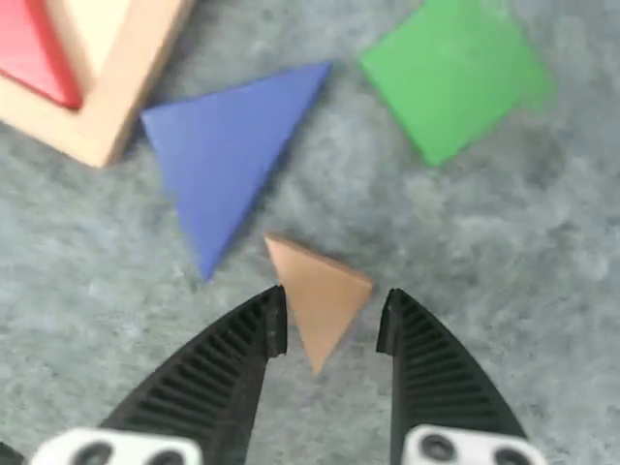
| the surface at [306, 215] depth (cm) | 13.1 |
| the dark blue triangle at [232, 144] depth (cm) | 11.8 |
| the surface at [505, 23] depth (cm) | 11.6 |
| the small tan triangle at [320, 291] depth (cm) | 13.2 |
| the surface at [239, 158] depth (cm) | 12.0 |
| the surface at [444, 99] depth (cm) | 12.0 |
